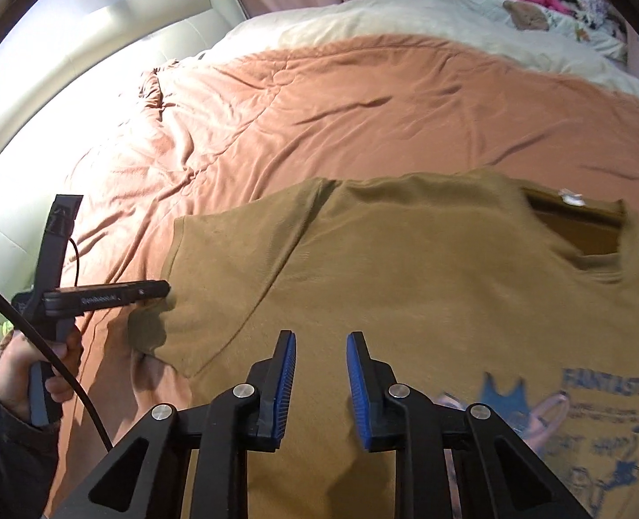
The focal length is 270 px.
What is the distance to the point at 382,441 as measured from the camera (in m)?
0.06

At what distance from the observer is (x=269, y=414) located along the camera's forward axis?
0.07m

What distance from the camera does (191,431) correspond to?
59 millimetres

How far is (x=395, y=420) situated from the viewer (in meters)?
0.07

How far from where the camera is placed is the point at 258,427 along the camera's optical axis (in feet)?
0.21

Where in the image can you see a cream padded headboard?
(80, 60)

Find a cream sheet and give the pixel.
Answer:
[413, 19]

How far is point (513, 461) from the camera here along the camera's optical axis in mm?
44

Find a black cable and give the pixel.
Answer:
(35, 339)

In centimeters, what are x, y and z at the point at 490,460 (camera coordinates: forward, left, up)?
(4.3, -3.9, -4.5)

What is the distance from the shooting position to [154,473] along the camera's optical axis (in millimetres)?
41

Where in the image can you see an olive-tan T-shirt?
[413,281]

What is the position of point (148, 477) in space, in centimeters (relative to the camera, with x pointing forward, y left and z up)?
(4.0, 3.8, -4.7)

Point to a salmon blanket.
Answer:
(324, 103)

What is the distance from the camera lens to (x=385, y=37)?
44.8 cm
